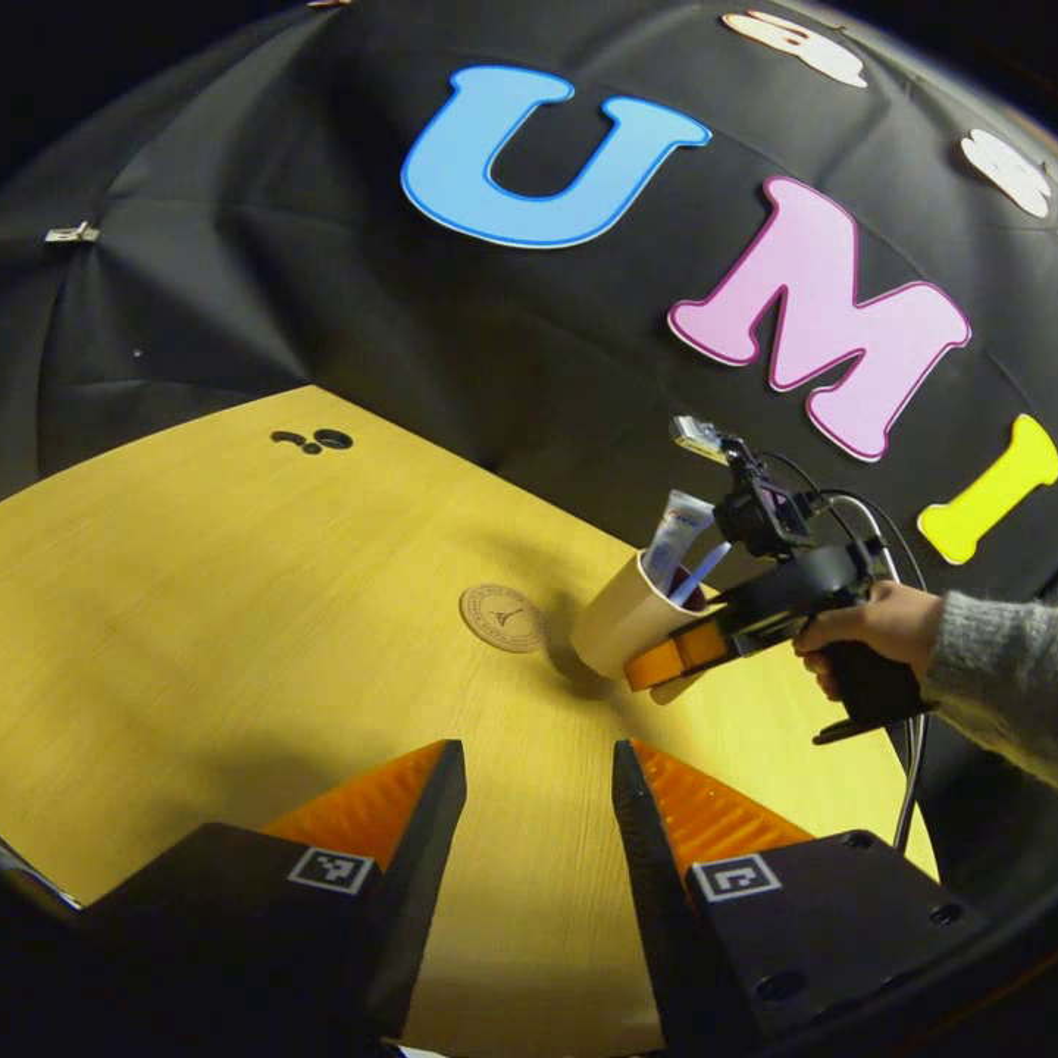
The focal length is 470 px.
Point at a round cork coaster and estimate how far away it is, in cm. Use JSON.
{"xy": [501, 614], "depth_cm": 45.9}
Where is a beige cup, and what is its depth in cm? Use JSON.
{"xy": [626, 622], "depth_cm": 35.3}
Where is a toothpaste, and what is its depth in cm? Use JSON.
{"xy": [691, 516], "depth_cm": 34.7}
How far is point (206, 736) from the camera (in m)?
0.204
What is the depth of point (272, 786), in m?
0.204
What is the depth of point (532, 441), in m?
0.665
